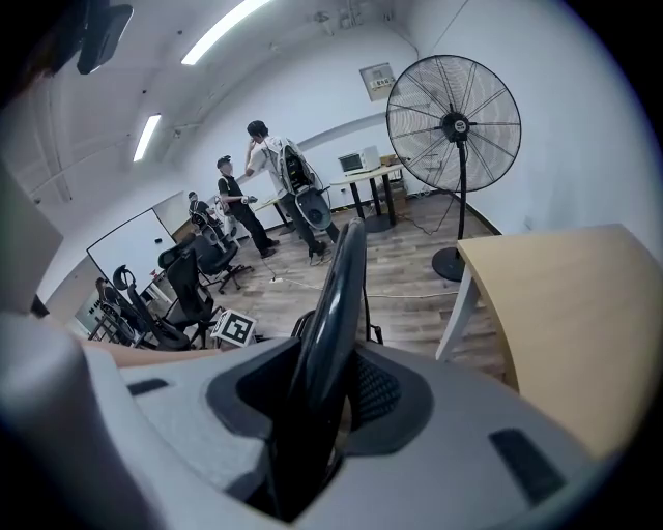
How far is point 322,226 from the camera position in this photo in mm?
1636

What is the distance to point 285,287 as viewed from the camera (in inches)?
70.55

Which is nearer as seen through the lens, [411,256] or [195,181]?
[411,256]

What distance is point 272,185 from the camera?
9.981 ft

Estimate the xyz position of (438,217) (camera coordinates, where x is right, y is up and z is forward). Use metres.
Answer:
(1.502, 0.610, 1.709)

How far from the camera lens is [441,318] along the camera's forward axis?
0.862 meters

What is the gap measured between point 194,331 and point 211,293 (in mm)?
893

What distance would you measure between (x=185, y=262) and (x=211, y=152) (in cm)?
323.8

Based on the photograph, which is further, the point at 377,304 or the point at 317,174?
the point at 317,174

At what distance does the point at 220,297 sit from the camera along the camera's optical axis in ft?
7.160

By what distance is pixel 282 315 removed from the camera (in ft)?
4.763

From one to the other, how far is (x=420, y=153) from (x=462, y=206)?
1.599 ft

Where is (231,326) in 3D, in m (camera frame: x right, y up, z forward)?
(-0.190, -0.129, 0.286)

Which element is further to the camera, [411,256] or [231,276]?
[231,276]

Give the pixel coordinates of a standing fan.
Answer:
(453, 124)

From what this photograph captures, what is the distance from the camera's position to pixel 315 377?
0.227ft

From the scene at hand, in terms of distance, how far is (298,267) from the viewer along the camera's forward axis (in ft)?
6.617

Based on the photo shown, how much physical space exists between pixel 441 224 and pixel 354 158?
129.6 cm
